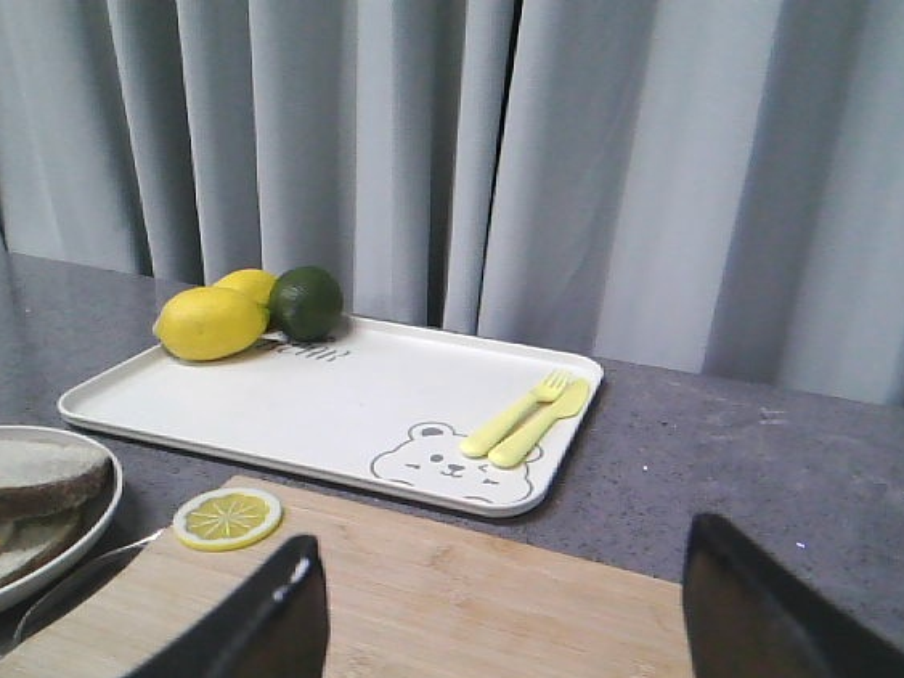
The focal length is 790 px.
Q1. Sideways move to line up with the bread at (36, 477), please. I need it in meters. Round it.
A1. Looks like 0.26 m left.

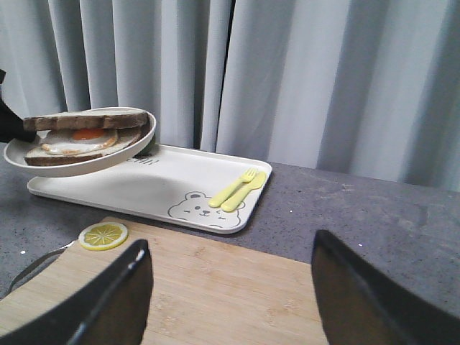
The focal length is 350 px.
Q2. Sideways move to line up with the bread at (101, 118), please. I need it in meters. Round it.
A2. Looks like 0.16 m left.

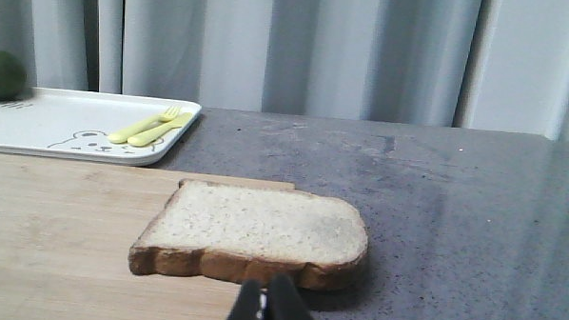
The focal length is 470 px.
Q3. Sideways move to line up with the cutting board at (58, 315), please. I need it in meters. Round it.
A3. Looks like 0.10 m left.

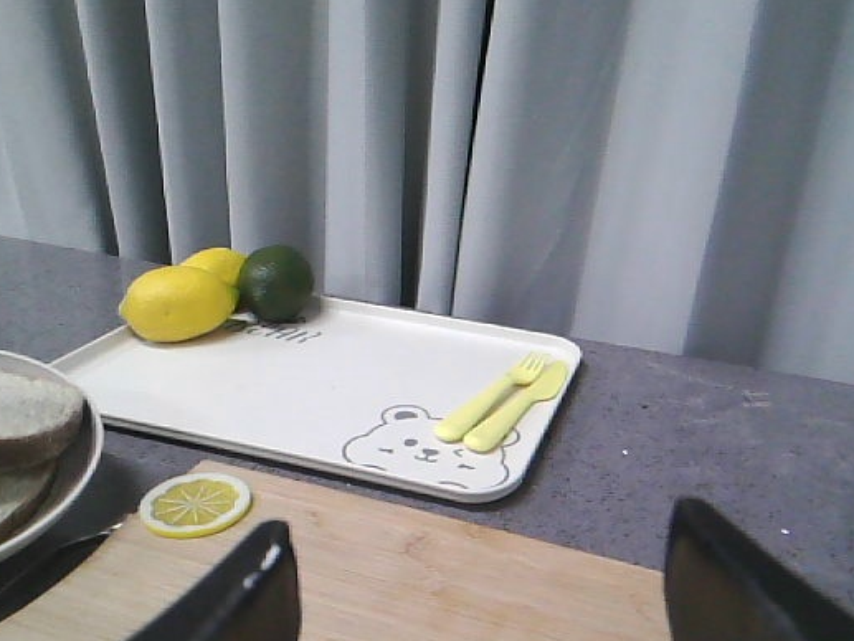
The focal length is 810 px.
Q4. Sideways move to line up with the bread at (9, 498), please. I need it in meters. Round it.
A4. Looks like 0.24 m left.

